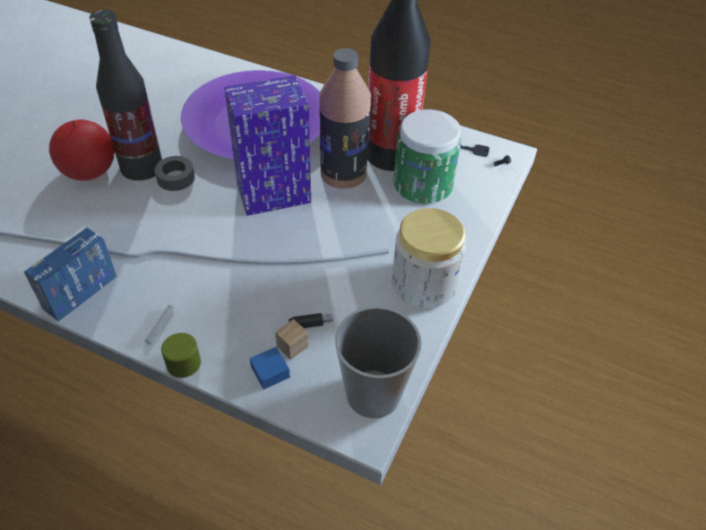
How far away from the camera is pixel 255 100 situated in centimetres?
84.0

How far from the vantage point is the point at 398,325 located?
72.3 cm

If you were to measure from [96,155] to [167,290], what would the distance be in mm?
225

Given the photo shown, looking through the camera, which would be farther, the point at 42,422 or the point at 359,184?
the point at 42,422

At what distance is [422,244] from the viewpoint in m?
0.780

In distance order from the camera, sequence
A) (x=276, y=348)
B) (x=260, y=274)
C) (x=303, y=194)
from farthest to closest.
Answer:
1. (x=303, y=194)
2. (x=260, y=274)
3. (x=276, y=348)

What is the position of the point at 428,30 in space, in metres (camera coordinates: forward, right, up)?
(2.625, 0.282, 0.874)

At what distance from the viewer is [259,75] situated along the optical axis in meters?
1.119

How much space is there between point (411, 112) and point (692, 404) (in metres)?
1.087

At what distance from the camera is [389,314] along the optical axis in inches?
28.33

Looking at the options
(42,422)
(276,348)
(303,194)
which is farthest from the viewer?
(42,422)

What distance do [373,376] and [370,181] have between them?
1.298 feet

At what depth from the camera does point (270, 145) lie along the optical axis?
34.05 inches

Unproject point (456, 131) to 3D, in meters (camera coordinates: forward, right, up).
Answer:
(0.906, 0.133, 0.171)

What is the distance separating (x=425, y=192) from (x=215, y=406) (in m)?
0.390

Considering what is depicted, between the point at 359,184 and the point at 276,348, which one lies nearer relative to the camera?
the point at 276,348

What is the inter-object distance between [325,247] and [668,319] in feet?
3.913

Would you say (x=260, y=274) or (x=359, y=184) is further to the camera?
(x=359, y=184)

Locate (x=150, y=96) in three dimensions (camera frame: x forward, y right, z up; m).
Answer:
(1.110, -0.320, 0.265)

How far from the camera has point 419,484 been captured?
145.7 cm

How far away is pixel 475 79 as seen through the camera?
242.2 centimetres

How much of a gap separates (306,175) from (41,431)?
3.199ft

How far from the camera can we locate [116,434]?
4.970 feet
